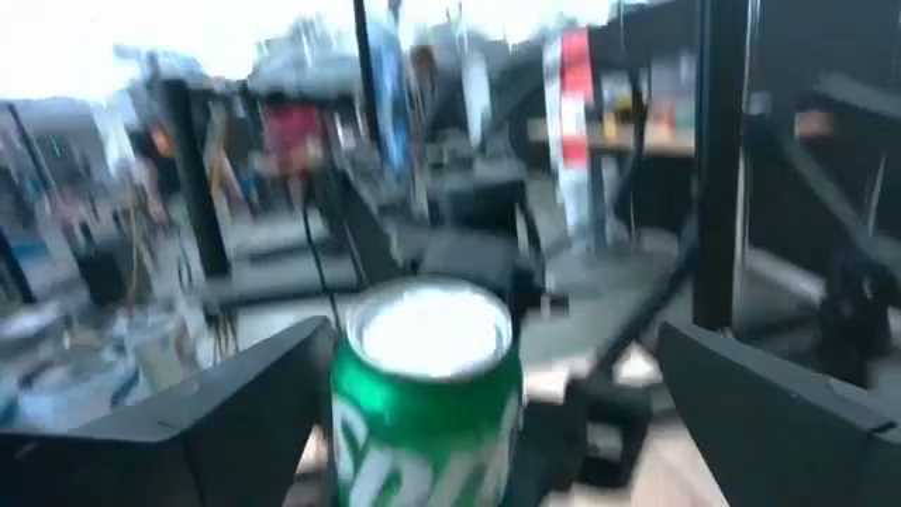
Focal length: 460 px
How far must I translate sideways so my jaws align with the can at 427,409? Left 0.018 m
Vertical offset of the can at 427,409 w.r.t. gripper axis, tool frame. Down 0.031 m
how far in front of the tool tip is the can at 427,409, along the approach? 0.012 m
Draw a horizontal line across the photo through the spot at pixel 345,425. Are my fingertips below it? No
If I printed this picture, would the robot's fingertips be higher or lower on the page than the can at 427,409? Higher
